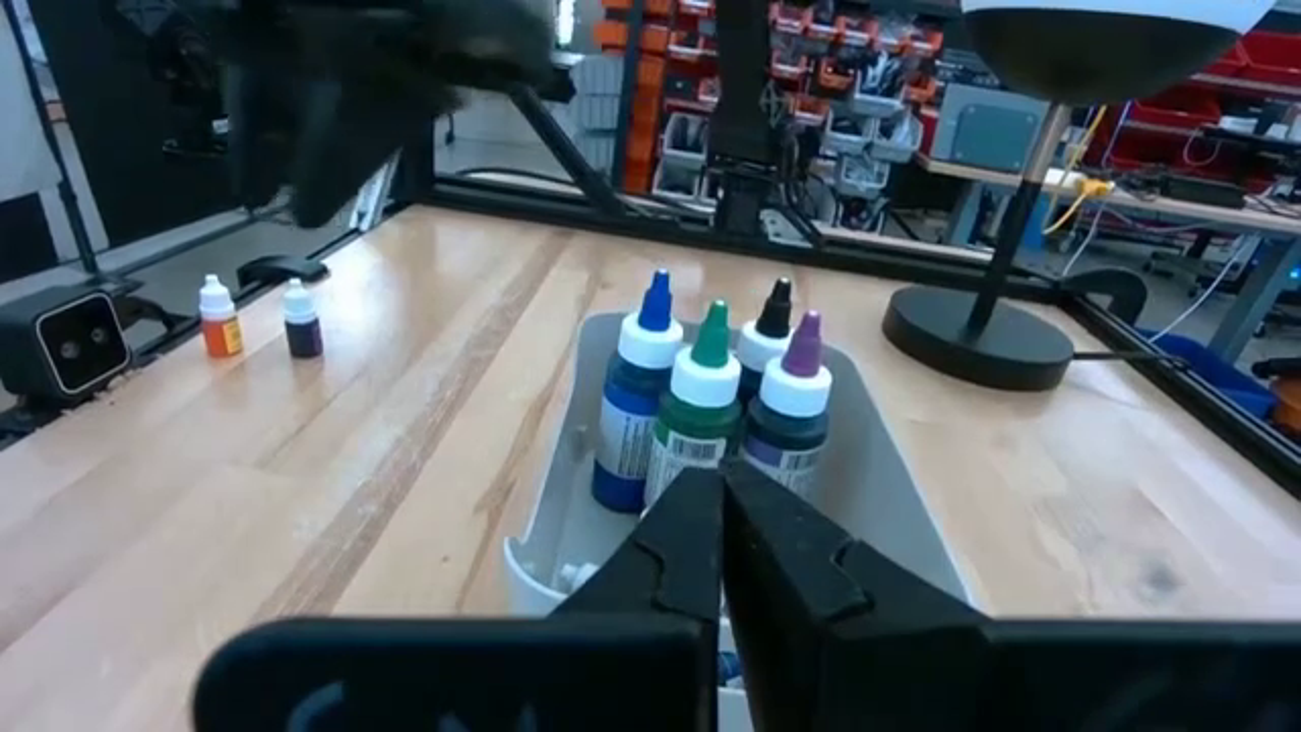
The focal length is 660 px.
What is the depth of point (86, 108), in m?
2.136
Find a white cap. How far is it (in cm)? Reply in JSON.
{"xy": [647, 346], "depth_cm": 28.3}
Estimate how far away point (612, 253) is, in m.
0.666
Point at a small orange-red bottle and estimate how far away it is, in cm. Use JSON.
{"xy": [224, 338], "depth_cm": 39.5}
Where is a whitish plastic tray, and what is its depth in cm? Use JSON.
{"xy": [864, 495], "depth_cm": 28.2}
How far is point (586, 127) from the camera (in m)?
2.616
